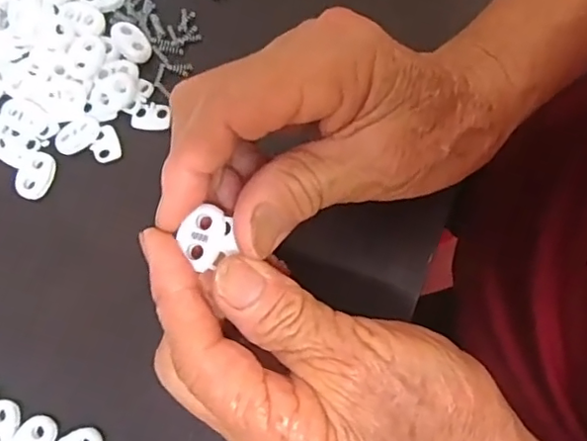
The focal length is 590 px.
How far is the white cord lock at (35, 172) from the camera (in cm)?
27.4
